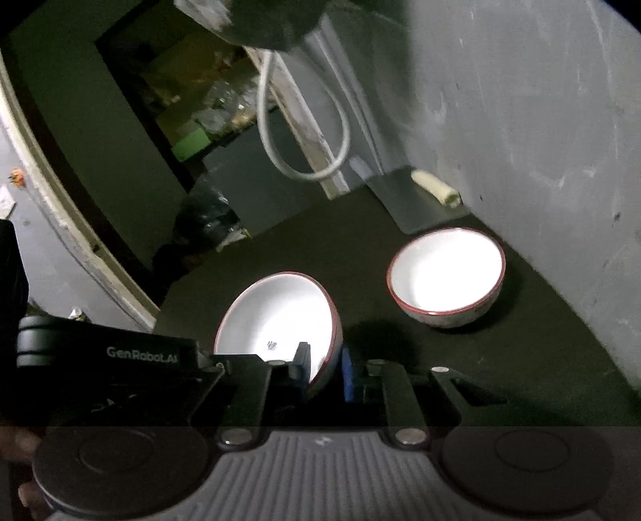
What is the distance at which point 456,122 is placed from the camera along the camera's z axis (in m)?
0.22

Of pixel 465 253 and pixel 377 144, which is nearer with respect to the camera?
pixel 465 253

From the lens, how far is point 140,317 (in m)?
0.85

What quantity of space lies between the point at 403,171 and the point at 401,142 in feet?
0.16

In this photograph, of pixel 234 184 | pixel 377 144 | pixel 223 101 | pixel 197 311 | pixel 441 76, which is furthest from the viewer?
pixel 223 101

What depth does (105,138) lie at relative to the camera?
122.2 cm

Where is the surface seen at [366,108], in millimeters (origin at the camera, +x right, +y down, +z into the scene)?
(78, -315, 487)

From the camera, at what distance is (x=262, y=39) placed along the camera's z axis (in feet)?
0.87

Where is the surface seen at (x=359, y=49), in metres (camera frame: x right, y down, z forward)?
(0.049, -0.323, 0.330)

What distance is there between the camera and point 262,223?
1.15m

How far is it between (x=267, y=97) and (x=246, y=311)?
1.502 feet

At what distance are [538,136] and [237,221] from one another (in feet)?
5.43

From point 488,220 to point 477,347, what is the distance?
141 millimetres

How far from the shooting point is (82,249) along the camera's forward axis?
683 mm

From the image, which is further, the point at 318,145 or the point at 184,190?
the point at 184,190

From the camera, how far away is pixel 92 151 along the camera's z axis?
1.13m

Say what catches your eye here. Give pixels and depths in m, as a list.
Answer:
- table (521, 361): 0.154 m

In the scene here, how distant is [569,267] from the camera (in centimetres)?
15.0
